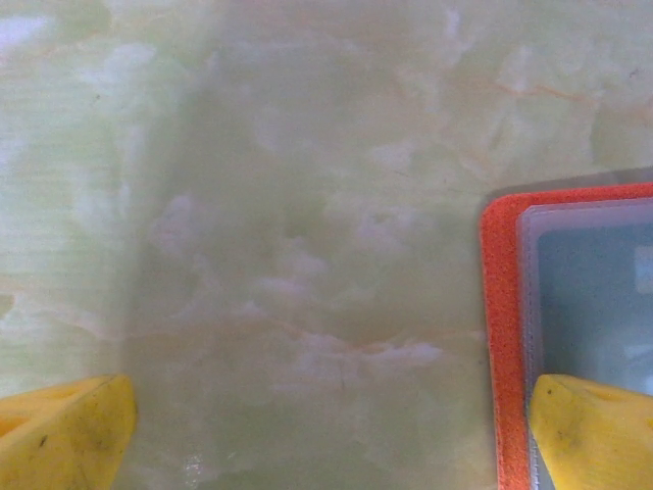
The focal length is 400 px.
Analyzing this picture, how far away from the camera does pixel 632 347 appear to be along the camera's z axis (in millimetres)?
96

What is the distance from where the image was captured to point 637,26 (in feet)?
0.330

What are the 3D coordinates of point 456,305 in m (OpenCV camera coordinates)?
(0.032, 0.015, 0.098)

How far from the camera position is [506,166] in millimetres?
99

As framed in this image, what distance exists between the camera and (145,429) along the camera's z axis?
3.74 inches

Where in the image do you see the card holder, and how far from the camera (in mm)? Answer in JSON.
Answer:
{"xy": [576, 291], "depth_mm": 97}

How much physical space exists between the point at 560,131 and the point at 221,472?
0.118m

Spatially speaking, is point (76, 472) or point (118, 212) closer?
point (76, 472)

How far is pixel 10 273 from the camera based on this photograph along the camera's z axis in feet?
0.309

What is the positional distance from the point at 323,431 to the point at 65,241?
7.7 cm

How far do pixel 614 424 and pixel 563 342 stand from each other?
0.029 meters

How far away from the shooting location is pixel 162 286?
96 millimetres

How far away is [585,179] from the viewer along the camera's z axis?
10.0 cm

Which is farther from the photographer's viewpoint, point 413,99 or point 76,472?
point 413,99

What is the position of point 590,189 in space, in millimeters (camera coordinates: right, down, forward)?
(65, -14, 98)

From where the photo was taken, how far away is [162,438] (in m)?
0.095

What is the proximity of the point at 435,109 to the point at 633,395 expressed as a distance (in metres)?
0.074
